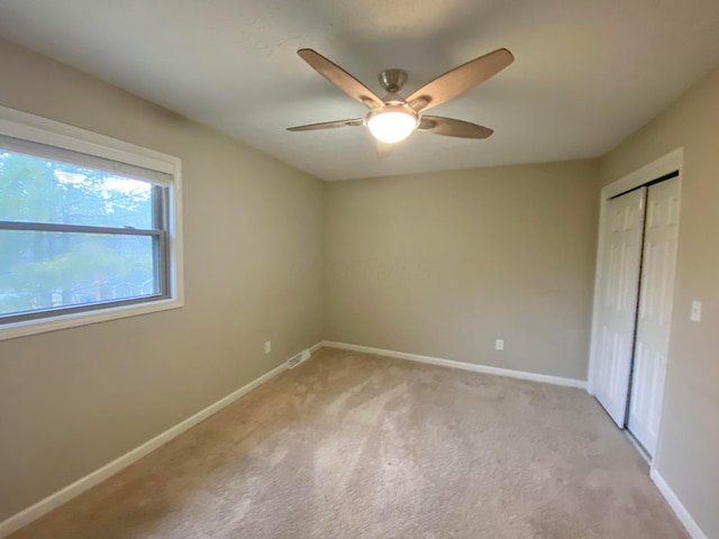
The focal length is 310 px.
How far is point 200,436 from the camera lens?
2.34 m

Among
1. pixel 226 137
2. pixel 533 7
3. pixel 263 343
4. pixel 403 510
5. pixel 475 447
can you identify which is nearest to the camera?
pixel 533 7

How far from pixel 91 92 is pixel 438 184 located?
3105 mm

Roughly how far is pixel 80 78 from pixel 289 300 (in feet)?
8.17

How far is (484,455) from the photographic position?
2.17 m

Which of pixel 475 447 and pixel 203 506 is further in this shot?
pixel 475 447

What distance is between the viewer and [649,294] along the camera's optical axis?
2.22 meters

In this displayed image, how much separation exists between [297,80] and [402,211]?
235cm

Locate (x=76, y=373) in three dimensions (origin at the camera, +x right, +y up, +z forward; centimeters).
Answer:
(-160, -59, 177)

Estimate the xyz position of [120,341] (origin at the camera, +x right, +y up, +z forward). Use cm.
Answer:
(-150, -46, 197)

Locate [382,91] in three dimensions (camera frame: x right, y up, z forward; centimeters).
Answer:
(13, 104, 183)

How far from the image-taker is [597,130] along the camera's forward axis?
7.75 feet

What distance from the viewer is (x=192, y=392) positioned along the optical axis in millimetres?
2473

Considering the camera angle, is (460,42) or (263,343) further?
(263,343)

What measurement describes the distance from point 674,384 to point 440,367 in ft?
7.10

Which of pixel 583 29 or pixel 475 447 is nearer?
pixel 583 29

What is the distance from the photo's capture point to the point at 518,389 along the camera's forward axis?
3193 mm

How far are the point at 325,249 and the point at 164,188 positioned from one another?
7.48ft

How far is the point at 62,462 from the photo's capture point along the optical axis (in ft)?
5.65

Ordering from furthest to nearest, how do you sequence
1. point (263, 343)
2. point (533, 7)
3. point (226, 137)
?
point (263, 343)
point (226, 137)
point (533, 7)

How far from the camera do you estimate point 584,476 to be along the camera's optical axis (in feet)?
6.50

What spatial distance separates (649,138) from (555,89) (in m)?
1.00

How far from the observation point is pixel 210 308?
103 inches
